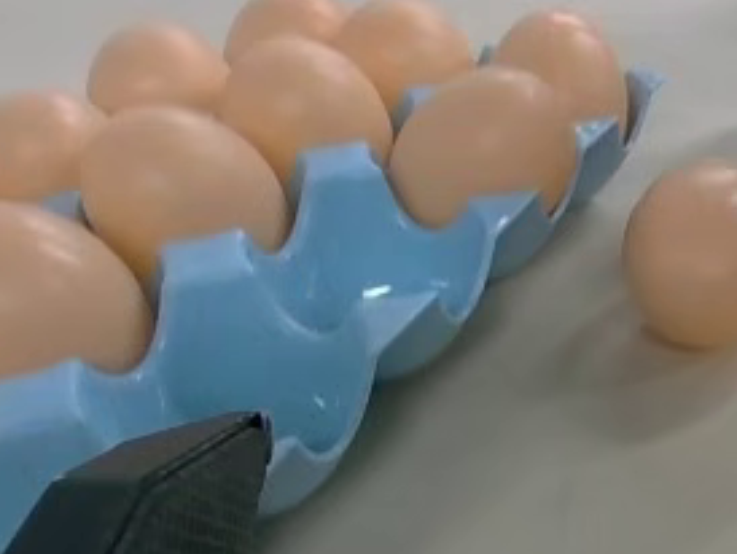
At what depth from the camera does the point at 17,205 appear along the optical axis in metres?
0.223

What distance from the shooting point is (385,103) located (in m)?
0.285

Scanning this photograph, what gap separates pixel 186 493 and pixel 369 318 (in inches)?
5.44

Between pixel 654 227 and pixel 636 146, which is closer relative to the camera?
pixel 654 227

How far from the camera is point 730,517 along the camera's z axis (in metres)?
0.195

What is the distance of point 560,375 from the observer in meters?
0.244

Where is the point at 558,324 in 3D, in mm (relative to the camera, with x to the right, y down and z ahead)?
(47, 12, 260)

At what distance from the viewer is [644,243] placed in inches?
9.36

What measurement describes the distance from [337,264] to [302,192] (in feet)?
0.062

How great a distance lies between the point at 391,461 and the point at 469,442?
17 millimetres

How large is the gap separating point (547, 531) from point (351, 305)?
0.218ft

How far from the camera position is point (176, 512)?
8.0cm

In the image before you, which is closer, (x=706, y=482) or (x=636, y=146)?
(x=706, y=482)

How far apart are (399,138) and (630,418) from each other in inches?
3.56

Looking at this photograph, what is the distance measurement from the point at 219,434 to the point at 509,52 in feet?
0.707

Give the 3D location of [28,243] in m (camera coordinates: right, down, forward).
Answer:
(-0.063, -0.006, 0.216)

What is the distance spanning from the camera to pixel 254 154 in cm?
24.8

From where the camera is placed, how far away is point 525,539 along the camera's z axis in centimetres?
20.0

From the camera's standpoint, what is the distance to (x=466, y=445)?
22.7cm

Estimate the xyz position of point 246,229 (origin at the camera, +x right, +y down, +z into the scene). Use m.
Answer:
(-0.026, -0.010, 0.241)
